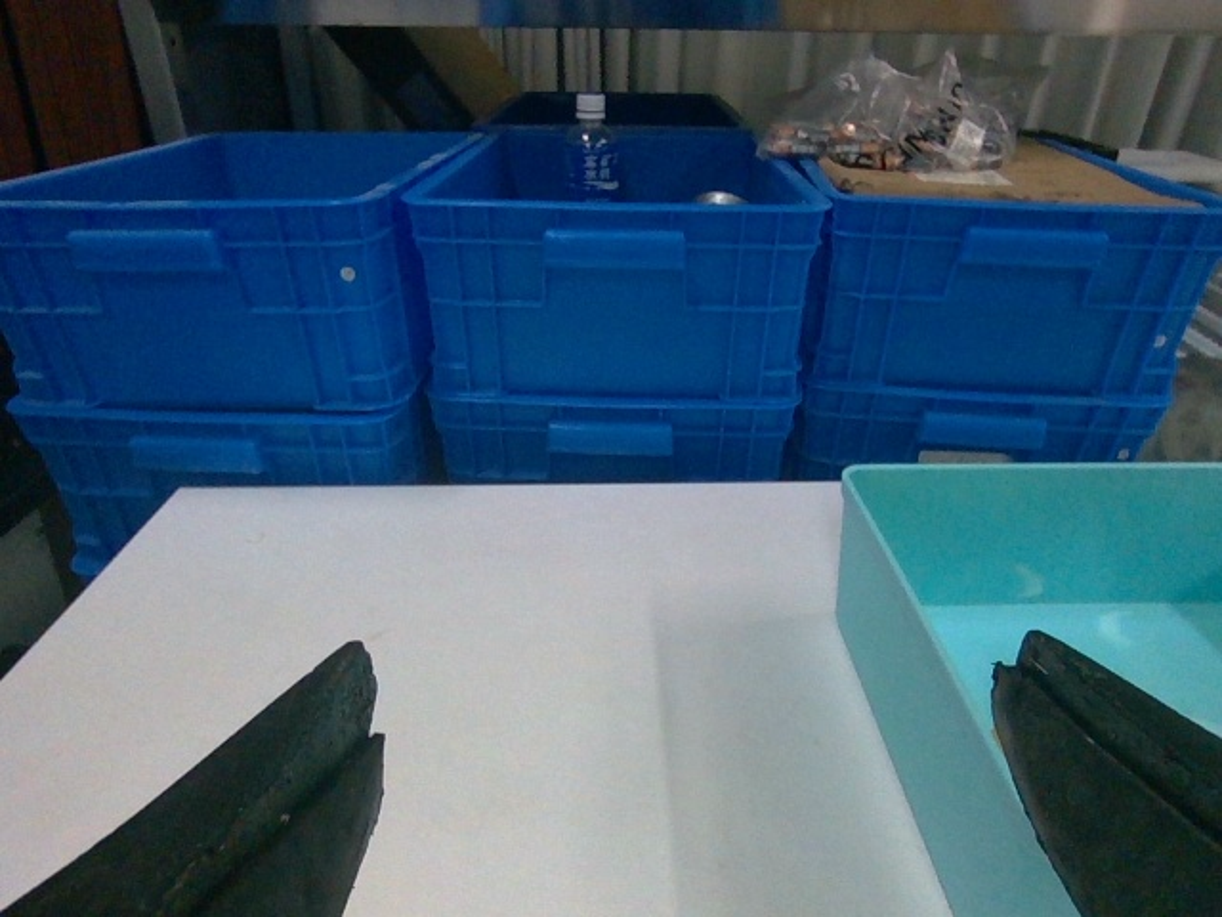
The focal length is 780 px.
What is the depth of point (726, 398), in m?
0.629
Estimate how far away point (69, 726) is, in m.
0.403
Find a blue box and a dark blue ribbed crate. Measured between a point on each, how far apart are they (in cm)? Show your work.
Blue box: pixel (655, 295), depth ≈ 58.3 cm
Dark blue ribbed crate: pixel (117, 463), depth ≈ 61.6 cm
Difference across the image ≈ 44.8 cm
Depth difference = 61.6 − 58.3 = 3.3 cm
Distance = √(difference across the image² + depth difference²) = √(44.8² + 3.3²) = 44.9 cm
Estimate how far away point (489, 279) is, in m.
0.579
